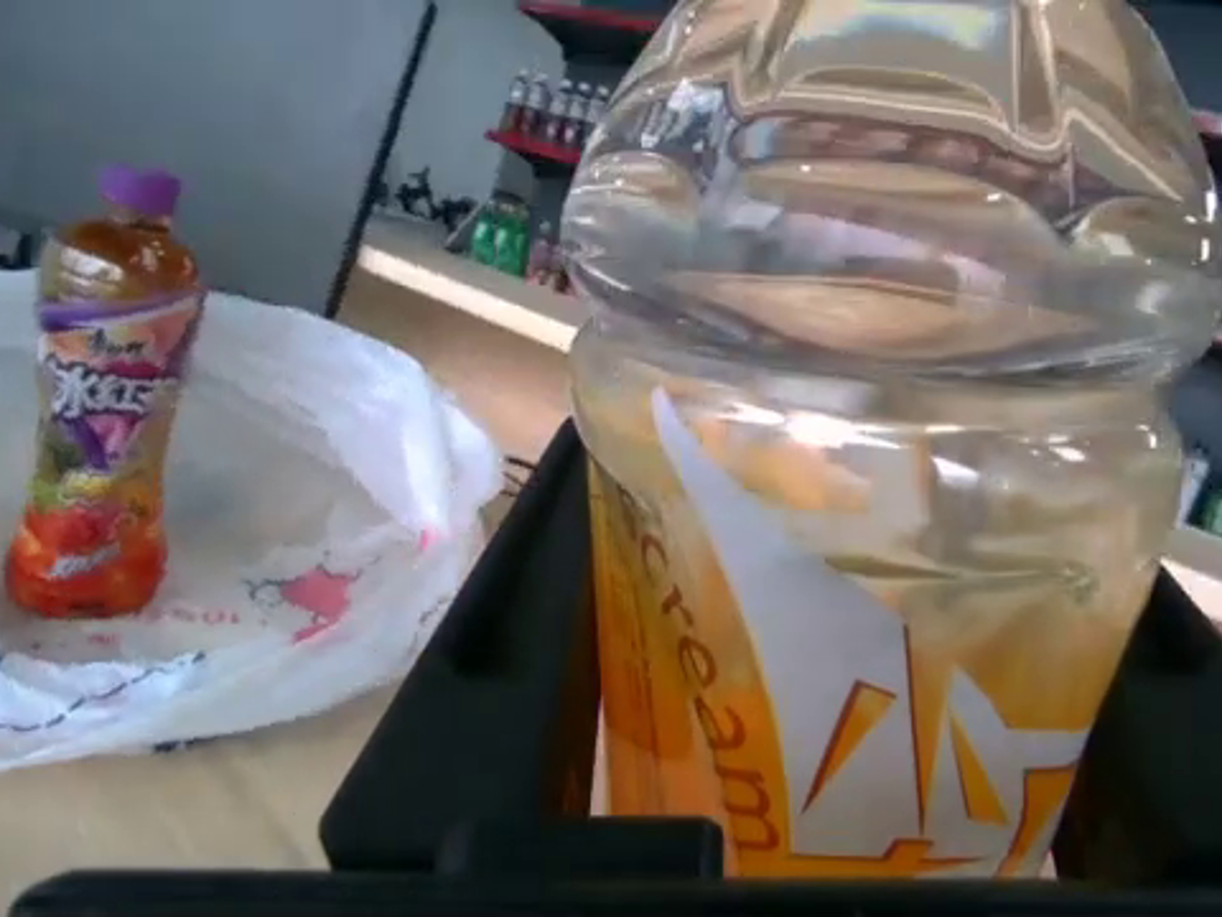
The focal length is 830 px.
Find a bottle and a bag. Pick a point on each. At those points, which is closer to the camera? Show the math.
Bottle: at (118, 276), depth ~ 37.5 cm
Bag: at (332, 467), depth ~ 53.0 cm
Compare the depths: 37.5 < 53.0
Closer to the camera: bottle
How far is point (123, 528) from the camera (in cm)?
41.2
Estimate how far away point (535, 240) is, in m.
2.303
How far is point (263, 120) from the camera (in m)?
0.687
